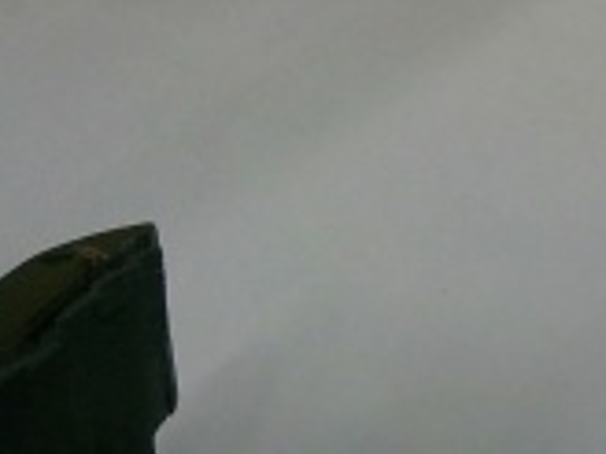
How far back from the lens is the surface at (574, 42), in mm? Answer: 215 mm
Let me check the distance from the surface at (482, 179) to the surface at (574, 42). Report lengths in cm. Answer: 6.0 cm
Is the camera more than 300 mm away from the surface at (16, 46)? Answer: No
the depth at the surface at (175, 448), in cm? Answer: 15.4 cm
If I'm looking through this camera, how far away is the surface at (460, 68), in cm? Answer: 21.4 cm
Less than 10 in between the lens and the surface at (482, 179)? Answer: Yes
